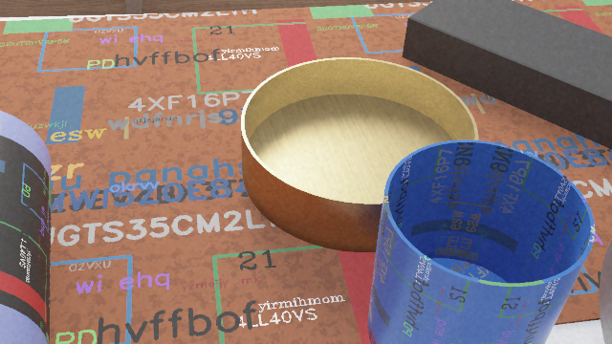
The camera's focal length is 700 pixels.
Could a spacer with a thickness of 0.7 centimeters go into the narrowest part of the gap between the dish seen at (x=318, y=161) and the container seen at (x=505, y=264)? yes
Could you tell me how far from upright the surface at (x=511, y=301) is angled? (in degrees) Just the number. 0
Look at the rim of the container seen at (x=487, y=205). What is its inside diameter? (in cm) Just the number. 6.4
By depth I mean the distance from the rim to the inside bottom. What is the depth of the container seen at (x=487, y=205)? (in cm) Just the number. 6.0
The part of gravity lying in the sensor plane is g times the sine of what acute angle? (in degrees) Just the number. 48
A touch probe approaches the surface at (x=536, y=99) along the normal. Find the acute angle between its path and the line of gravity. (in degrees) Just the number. 90
